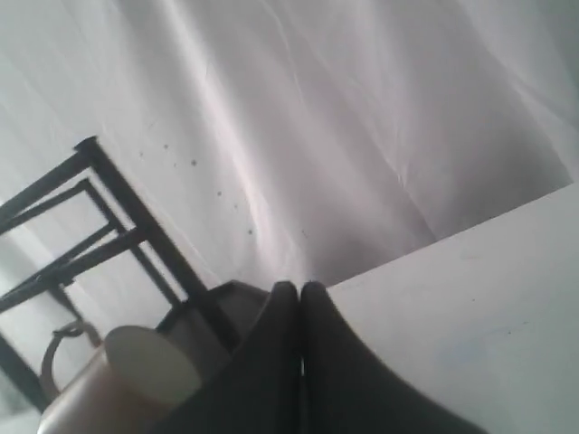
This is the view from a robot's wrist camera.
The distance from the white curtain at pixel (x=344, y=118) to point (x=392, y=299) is 0.324 m.
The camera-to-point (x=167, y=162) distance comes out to 0.982 m.
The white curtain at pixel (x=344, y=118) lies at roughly 0.793 m from the camera.
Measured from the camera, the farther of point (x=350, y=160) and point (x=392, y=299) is point (x=350, y=160).
